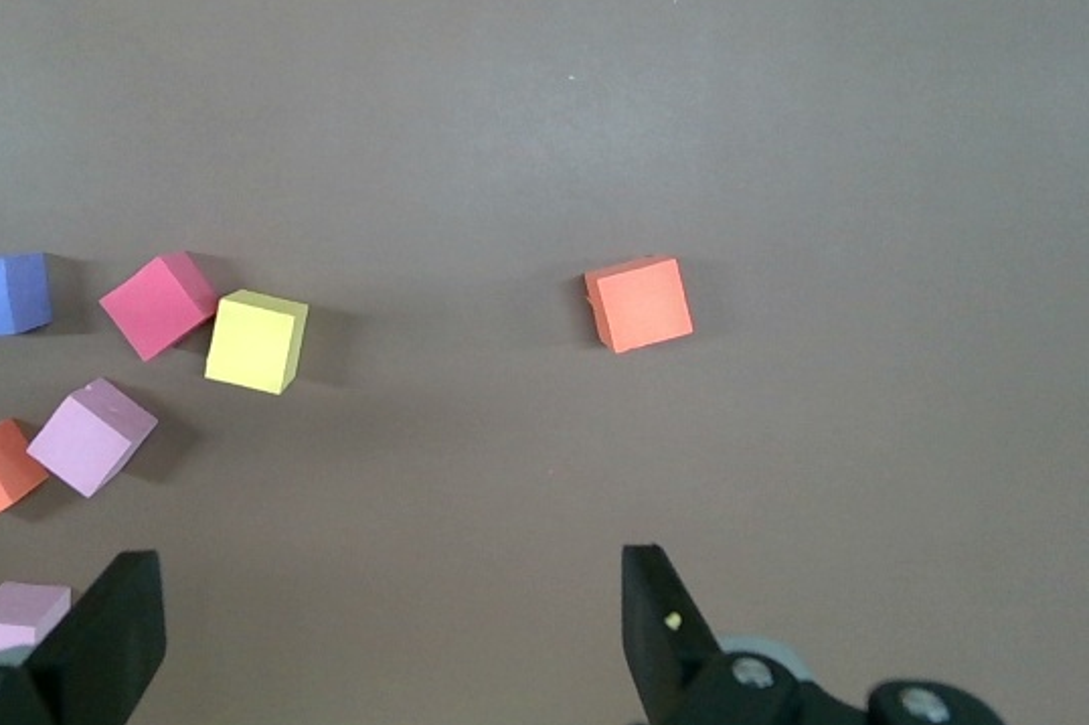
Input: What's the minimum gripper opening that fits around the purple block near (x=98, y=430) in centimetres?
Output: 6.6cm
Input: Estimate the real-world distance between the pale pink block near (x=21, y=612) and the purple block near (x=98, y=430). Measure in centimetres.
Output: 18.0cm
